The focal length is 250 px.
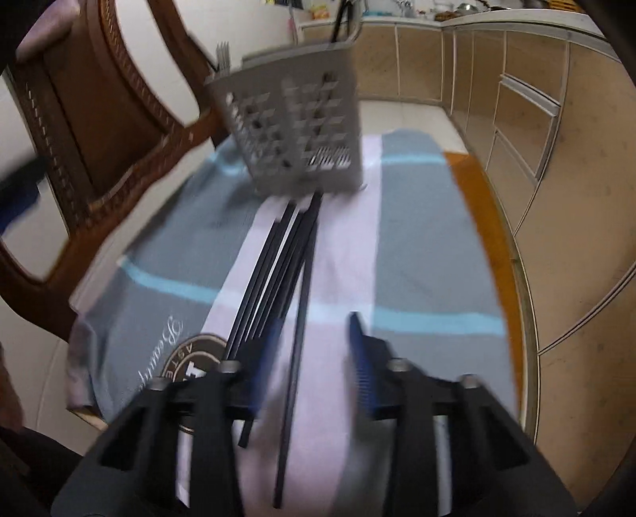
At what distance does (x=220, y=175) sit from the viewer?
0.339m

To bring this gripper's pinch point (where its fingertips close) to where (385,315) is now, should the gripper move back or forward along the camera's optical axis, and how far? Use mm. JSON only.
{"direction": "forward", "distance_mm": 30}

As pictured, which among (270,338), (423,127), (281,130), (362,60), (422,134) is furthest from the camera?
(362,60)

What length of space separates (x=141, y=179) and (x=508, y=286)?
0.395 m

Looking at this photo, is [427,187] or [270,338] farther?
[427,187]

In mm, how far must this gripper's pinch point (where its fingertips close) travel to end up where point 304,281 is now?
67

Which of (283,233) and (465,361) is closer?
(465,361)

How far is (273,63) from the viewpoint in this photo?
0.517 ft

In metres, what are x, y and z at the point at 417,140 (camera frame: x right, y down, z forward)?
(0.144, -0.165, 0.292)

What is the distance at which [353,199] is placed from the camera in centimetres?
24.7

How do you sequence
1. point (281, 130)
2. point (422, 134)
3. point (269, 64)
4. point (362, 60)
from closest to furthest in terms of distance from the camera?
point (269, 64), point (281, 130), point (422, 134), point (362, 60)

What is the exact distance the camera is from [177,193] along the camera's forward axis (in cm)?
30.1

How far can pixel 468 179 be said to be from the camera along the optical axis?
0.807ft

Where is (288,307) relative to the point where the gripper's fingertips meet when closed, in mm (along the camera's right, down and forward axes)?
(-21, 0, 51)

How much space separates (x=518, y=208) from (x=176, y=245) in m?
0.898

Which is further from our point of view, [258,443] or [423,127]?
[423,127]

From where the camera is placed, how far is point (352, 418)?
0.119 m

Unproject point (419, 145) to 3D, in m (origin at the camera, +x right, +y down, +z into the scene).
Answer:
(0.140, -0.151, 0.283)

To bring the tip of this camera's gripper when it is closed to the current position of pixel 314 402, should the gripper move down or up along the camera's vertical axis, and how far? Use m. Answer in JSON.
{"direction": "down", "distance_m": 0.051}

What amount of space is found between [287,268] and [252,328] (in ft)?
0.191

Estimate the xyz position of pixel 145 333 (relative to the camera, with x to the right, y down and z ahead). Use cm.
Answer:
(-16.2, 7.1, 18.6)

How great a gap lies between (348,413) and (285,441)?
0.042m

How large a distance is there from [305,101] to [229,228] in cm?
15.4

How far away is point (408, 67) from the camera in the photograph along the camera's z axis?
4.646ft

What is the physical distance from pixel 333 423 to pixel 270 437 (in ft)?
0.131

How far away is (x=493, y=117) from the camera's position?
2.215ft

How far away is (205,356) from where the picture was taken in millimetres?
164
